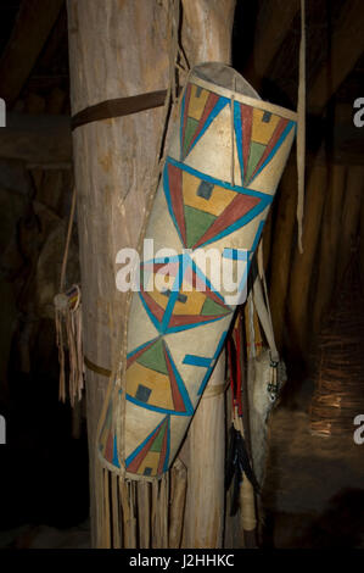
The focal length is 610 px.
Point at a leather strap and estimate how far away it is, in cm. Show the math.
Position in the image: (118, 107)
Edges: (71, 121), (166, 94)
Span in the image = sqrt((166 - 71)^2 + (121 - 94)^2) = 99 px
True span: about 13.6 cm
Depth = focal length * true span / span in the image = 610 * 13.6 / 99 = 83.8 cm
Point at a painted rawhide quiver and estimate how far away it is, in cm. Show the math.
Position in the image: (192, 301)
Edges: (130, 477), (244, 82)
Span in the image = sqrt((244 - 130)^2 + (477 - 82)^2) = 411 px
True span: about 53.5 cm
Depth = focal length * true span / span in the image = 610 * 53.5 / 411 = 79.4 cm
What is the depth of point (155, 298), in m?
0.814
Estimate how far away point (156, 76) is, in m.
0.834
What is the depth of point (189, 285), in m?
0.797
